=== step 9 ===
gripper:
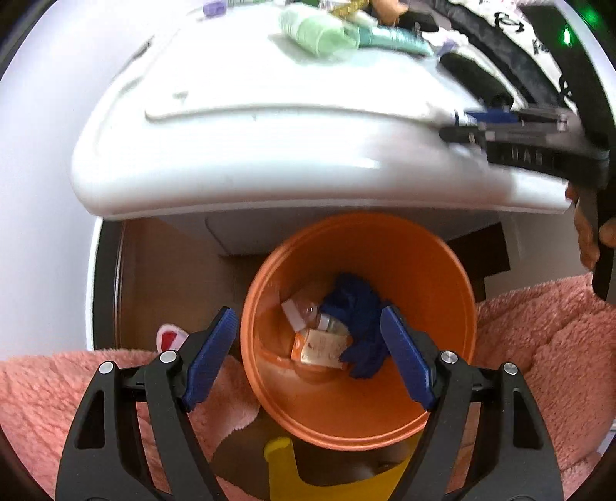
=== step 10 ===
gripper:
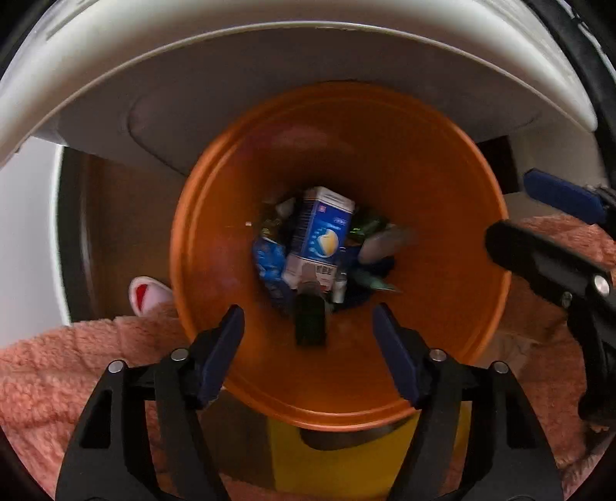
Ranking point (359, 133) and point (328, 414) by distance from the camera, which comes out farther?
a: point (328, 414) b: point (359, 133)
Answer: b
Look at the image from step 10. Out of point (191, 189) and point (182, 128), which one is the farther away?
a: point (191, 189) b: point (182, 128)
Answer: b
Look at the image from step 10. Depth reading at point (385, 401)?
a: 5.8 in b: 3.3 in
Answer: a
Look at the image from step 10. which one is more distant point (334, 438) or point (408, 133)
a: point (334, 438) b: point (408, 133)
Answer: a
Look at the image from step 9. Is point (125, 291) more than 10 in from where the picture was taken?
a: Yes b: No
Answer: a
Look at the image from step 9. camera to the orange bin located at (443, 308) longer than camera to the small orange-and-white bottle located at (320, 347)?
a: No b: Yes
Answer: a
